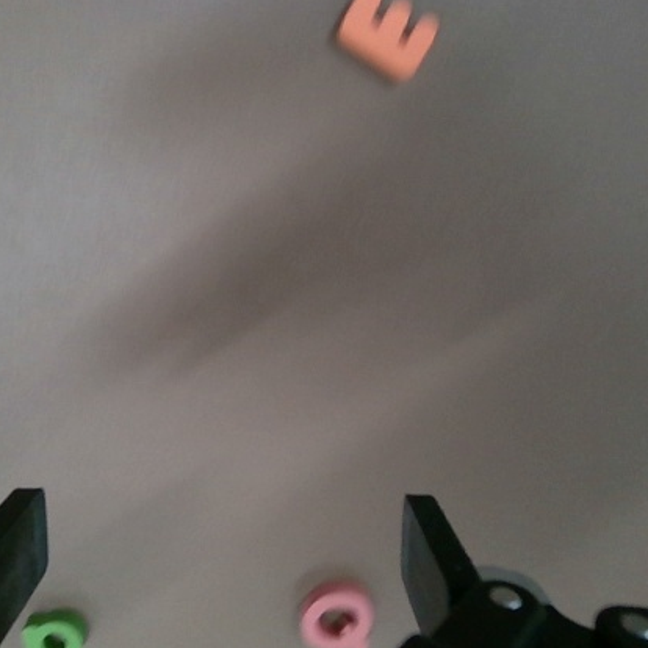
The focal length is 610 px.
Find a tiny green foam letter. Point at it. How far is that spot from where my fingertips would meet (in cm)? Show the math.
Where the fingertips would meet: at (225, 524), depth ≈ 16.4 cm
Tiny green foam letter: at (52, 634), depth ≈ 27.1 cm
Forward = object depth - fingertip depth = 27.1 - 16.4 = 10.7 cm
Right of the fingertips ≈ -8.5 cm
Down from the fingertips ≈ 9.1 cm
Straight-line distance = sqrt(forward^2 + right^2 + down^2) = sqrt(10.7^2 + (-8.5)^2 + 9.1^2) = 16.4 cm
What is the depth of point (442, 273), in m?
0.245
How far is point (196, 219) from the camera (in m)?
0.232
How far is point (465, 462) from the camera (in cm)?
26.8
